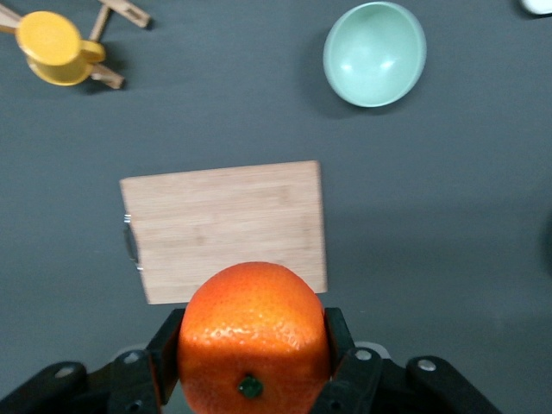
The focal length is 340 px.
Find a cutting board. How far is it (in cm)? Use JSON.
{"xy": [200, 223], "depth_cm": 57.8}
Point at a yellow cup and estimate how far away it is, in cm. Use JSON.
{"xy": [60, 58], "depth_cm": 42.4}
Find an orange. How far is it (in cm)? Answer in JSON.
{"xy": [254, 354], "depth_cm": 13.1}
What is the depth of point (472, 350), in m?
0.648
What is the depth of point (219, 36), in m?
0.510
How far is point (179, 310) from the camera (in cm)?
15.3
